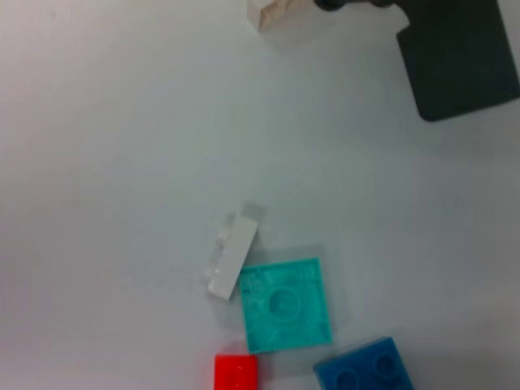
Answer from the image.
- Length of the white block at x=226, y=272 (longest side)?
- 3.2 cm.
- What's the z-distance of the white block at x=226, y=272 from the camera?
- About 18.4 cm.
